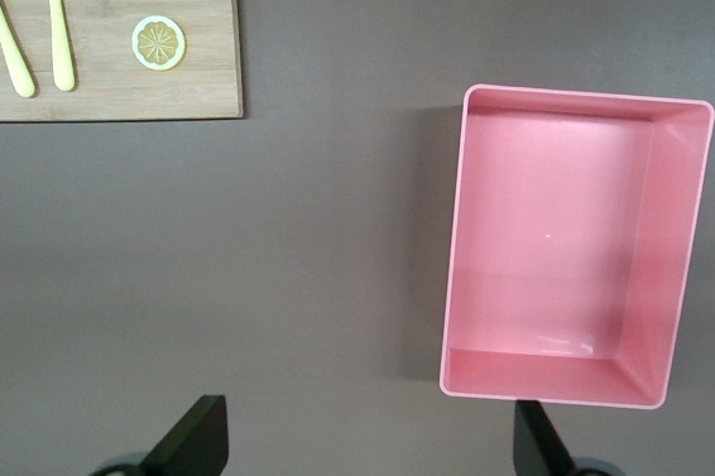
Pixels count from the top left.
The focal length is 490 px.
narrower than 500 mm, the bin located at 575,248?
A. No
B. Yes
B. Yes
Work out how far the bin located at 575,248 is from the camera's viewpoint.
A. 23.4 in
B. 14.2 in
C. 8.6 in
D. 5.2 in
A. 23.4 in
